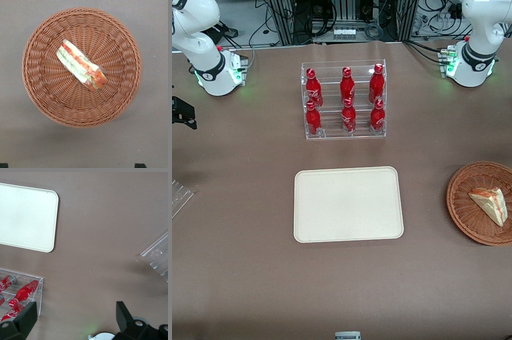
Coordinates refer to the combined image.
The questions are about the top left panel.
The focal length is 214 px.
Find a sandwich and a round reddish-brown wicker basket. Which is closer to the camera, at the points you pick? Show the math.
Sandwich: pixel (80, 65), depth ≈ 47.0 cm
Round reddish-brown wicker basket: pixel (38, 90), depth ≈ 55.5 cm
Depths: 47.0 < 55.5
Closer: sandwich
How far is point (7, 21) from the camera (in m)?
0.550
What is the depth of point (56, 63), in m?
0.565
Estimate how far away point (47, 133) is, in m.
0.619
